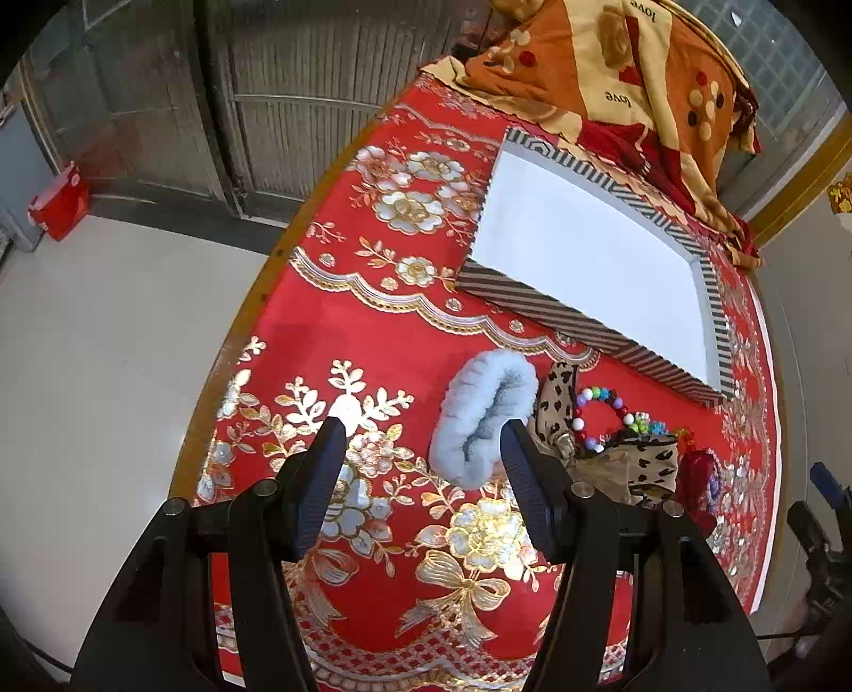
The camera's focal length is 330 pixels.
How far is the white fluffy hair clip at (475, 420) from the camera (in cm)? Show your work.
True size ≈ 8.1 cm
Endpoints: (441, 475), (518, 353)
Apparent size = √((518 − 441)² + (475 − 353)²) = 144 px
Depth = focal length × true size / apparent size = 330 × 8.1 / 144 = 18.6 cm
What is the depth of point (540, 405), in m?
0.21
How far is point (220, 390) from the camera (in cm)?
18.1
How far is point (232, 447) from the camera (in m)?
0.17
